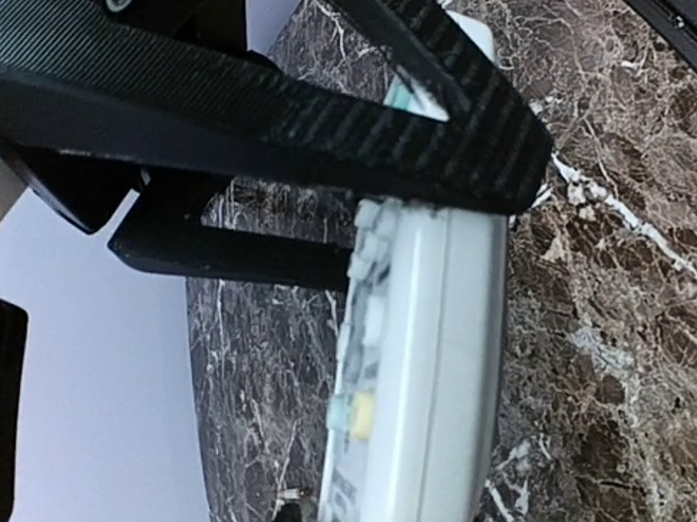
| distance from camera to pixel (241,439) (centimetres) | 54 |
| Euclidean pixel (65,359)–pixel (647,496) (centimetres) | 72 |
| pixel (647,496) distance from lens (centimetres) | 19 |
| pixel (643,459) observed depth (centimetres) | 20 |
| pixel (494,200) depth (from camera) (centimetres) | 7 |
